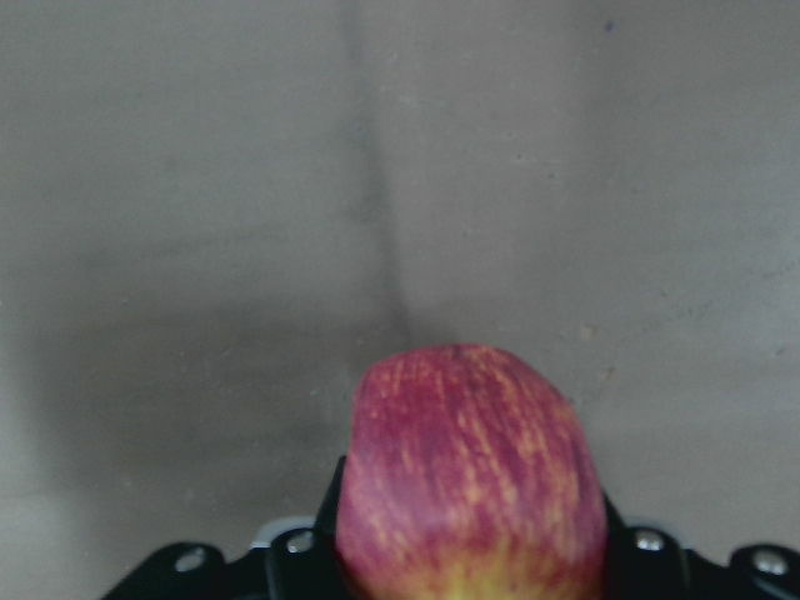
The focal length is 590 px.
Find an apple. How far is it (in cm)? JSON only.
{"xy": [470, 499], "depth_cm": 10.5}
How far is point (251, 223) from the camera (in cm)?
15.1
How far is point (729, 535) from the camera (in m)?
0.181
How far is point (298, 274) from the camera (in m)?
0.155
